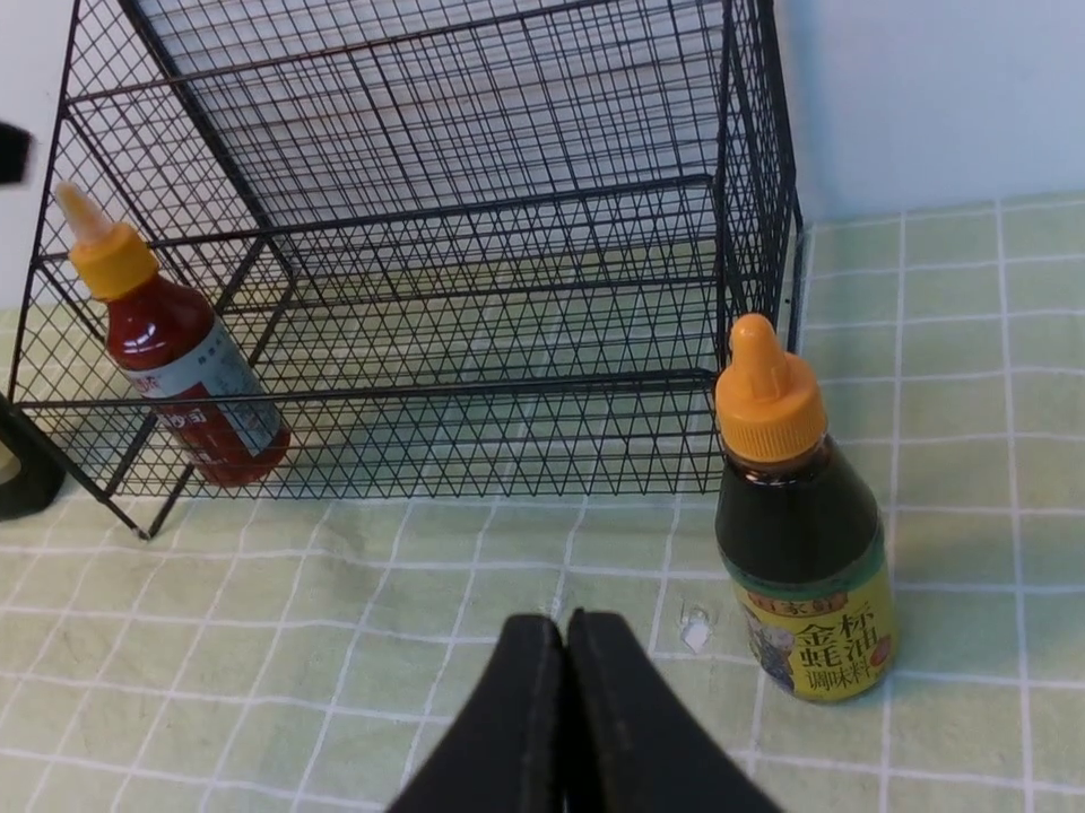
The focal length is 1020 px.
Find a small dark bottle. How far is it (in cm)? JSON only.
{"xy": [797, 521], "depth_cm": 32.0}
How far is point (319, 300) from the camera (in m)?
0.680
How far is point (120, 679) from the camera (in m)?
0.511
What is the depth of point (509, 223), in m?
0.656
